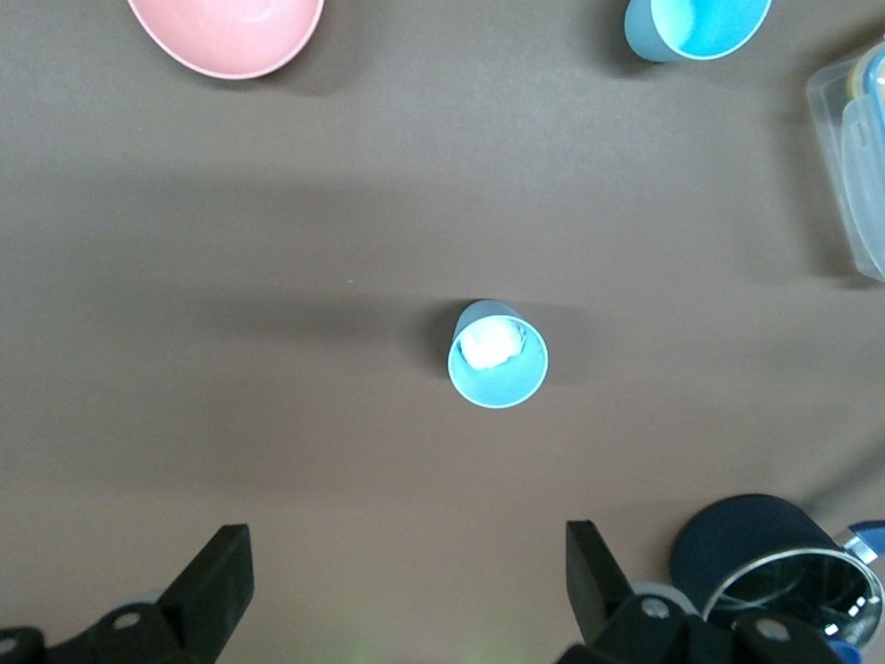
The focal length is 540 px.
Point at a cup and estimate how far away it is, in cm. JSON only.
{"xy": [681, 24], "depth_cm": 40.4}
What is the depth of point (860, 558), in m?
0.49
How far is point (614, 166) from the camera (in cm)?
44.0
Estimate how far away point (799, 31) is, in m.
0.41
